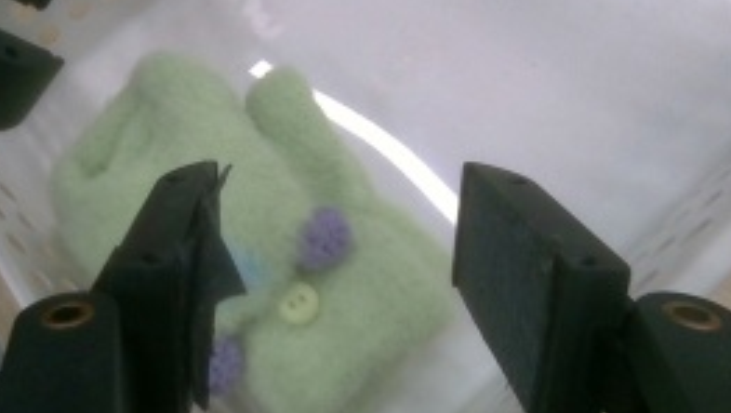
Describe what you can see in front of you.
A soft, fuzzy green item lies in a white plastic bin or basket with holes in its sides. It is decorated with purple bobbles, a pale button and a bit of light blue. The two dark fingers of my gripper are open above it.

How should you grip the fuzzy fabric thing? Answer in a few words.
Pinch a raised fold gently

Now find how far the spot at pixel [606, 233] is from the toy at [252, 252]. Use millimeters.
Measured in 3D, the distance from the toy at [252, 252] to the spot at pixel [606, 233] is 113 mm.

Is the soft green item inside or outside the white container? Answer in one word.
Inside

Report the depth value at the spot at pixel [606, 233]. Use millimeters.
Looking through the camera, the spot at pixel [606, 233] is about 201 mm away.

